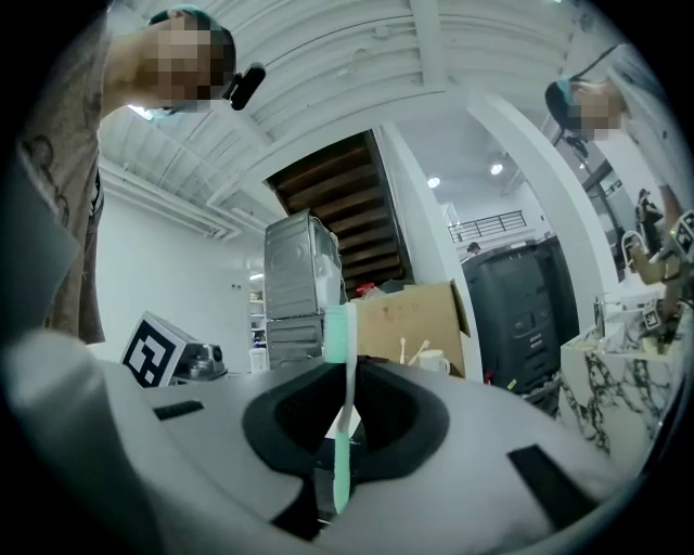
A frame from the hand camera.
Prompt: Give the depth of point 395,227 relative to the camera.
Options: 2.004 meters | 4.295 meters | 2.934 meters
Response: 2.004 meters

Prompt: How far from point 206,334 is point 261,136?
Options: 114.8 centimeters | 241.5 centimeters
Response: 241.5 centimeters

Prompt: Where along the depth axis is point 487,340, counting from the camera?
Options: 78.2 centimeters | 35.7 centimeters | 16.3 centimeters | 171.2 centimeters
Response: 78.2 centimeters

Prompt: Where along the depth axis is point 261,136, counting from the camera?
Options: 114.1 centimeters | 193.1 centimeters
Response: 114.1 centimeters

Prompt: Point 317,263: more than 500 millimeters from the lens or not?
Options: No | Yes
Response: Yes

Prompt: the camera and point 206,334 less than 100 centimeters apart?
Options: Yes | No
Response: No

